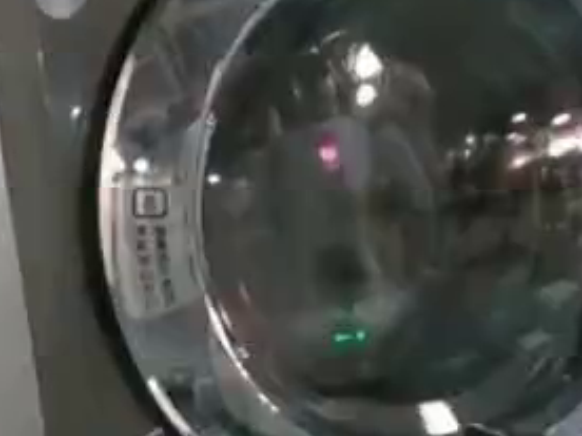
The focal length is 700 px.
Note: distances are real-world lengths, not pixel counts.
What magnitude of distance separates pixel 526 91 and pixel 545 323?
216mm

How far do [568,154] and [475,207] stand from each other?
0.10 meters

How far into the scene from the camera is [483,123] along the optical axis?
64.9 cm

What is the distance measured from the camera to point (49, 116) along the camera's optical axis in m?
0.55

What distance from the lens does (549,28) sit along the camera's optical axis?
0.61 metres

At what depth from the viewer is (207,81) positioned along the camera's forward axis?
1.735 ft

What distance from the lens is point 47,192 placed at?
1.797 feet

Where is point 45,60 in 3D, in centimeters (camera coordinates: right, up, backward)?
(-18.8, 12.0, -54.5)

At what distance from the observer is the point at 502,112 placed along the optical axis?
2.119 ft

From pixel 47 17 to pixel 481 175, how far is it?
15.63 inches

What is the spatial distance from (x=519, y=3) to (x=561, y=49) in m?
0.06

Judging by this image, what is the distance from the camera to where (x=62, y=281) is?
0.55m

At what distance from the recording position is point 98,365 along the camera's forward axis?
551 millimetres

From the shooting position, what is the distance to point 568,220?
65.2 centimetres

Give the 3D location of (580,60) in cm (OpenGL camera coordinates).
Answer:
(25.2, 13.6, -61.7)

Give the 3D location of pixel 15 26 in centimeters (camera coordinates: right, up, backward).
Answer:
(-21.1, 14.6, -54.8)
